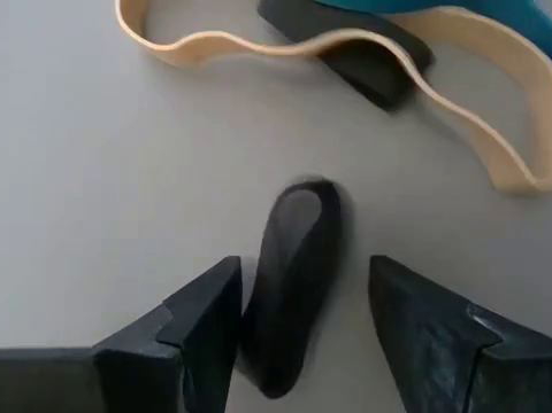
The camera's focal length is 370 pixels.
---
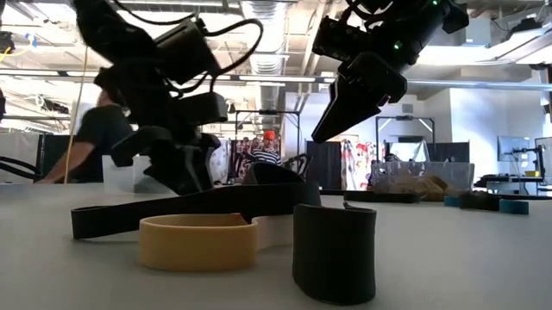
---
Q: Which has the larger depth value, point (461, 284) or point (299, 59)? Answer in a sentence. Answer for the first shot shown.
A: Comparing point (299, 59) and point (461, 284), the more distant object is point (299, 59).
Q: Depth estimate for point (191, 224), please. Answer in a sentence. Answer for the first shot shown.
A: The distance between the lens and point (191, 224) is 116 mm.
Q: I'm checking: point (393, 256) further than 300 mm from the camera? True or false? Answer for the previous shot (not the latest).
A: false
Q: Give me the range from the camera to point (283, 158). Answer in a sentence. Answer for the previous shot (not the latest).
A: The range from the camera to point (283, 158) is 118 mm.
